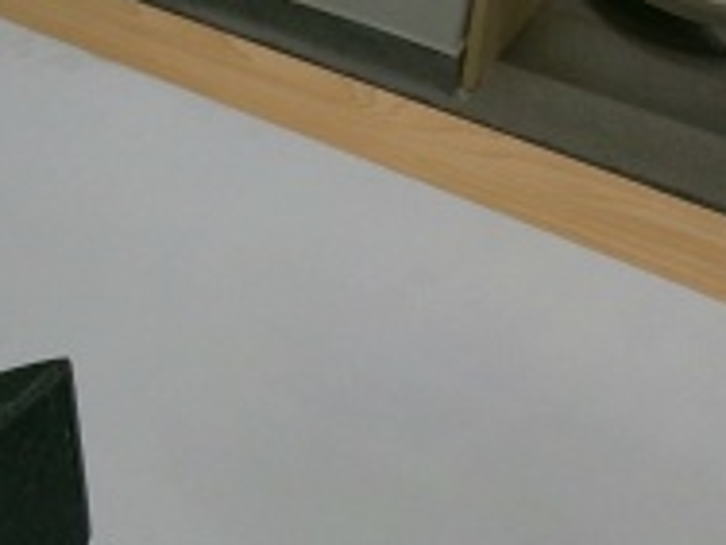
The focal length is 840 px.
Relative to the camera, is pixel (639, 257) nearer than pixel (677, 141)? Yes.
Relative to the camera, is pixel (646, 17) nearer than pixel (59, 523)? No.
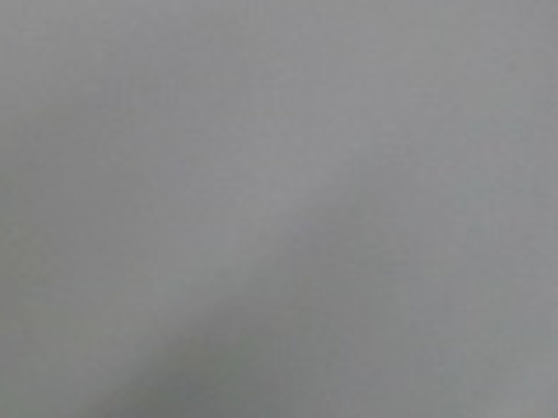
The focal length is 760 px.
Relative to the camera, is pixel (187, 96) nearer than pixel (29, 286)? No.
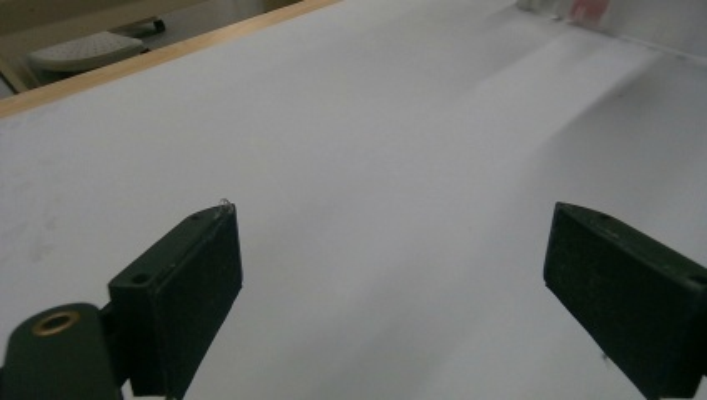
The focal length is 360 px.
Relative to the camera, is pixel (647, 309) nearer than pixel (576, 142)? Yes.
